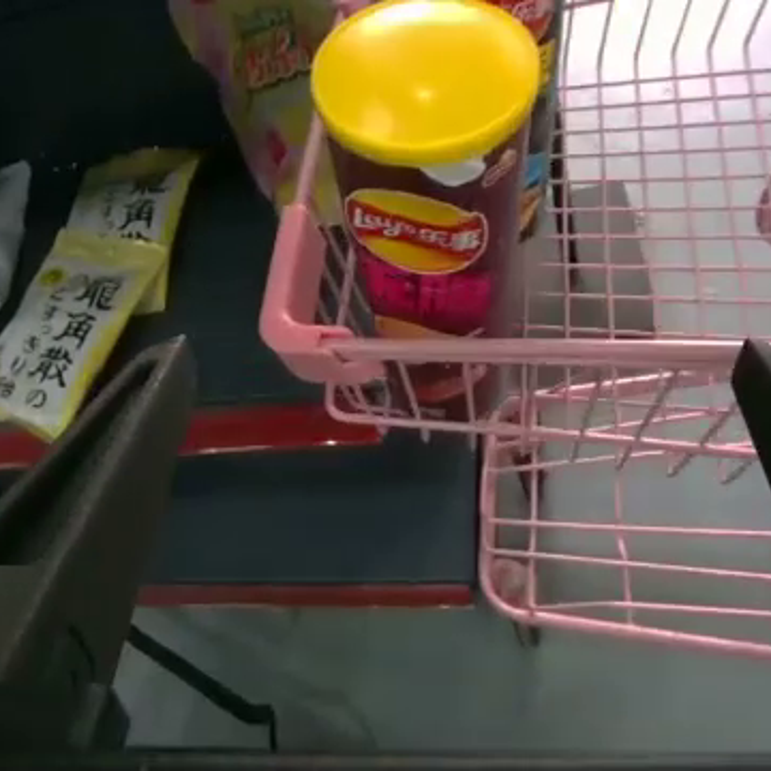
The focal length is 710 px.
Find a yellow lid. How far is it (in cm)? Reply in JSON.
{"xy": [425, 65], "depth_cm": 20.6}
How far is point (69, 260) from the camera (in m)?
0.649
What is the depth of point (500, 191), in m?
0.227
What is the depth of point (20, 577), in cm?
7.3
